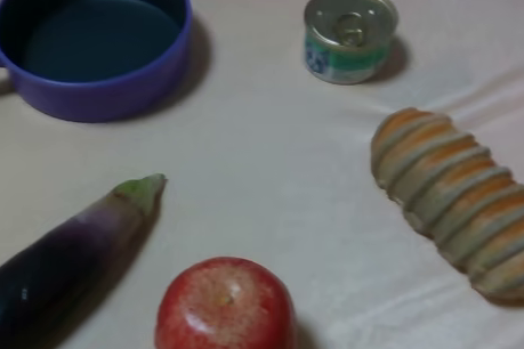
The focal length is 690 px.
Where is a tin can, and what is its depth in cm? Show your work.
Position in the image: (351, 30)
Edges: (305, 40), (391, 40)
Size in the image = 391 - 305 = 86 px
Real size ≈ 5.6 cm
Distance from the camera = focal length · real size / size in the image = 690 · 5.6 / 86 = 44.9 cm
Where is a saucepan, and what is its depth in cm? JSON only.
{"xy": [86, 58], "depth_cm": 49.7}
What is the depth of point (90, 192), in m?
0.457
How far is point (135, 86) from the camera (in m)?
0.456
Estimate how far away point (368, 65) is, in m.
0.480
